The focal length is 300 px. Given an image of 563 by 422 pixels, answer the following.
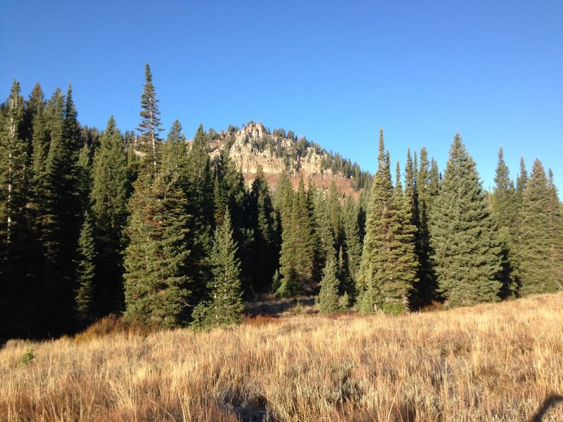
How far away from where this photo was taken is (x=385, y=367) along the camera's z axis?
462cm

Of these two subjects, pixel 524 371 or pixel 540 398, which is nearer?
pixel 540 398

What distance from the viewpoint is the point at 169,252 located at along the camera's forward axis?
19.2 m

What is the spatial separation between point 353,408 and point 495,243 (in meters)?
33.5

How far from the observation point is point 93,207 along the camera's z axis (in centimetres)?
3562

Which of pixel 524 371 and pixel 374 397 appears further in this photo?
pixel 524 371

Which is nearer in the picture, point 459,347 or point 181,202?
point 459,347

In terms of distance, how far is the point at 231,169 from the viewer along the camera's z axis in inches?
2633

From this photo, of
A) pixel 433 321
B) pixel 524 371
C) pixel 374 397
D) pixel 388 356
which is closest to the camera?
pixel 374 397

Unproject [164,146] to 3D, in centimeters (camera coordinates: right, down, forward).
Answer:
(-1116, -613, 2891)

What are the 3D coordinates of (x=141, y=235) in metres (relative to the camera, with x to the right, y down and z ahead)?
(-9.55, 1.65, 20.64)

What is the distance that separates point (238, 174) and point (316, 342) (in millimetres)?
66780

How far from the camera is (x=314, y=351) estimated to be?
6.00 metres

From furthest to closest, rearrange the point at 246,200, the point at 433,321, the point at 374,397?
the point at 246,200 → the point at 433,321 → the point at 374,397

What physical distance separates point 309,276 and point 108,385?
44.5m

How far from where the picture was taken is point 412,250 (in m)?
28.6

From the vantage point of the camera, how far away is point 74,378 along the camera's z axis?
4.60 metres

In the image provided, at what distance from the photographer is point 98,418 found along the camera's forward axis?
291 cm

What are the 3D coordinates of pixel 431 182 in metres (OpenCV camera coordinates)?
(24.27, -4.63, 49.25)

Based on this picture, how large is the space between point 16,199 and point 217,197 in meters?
23.9

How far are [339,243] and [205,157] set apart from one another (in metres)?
35.8

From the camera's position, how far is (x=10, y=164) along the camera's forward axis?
22.5 meters

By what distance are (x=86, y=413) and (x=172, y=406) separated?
0.88 m
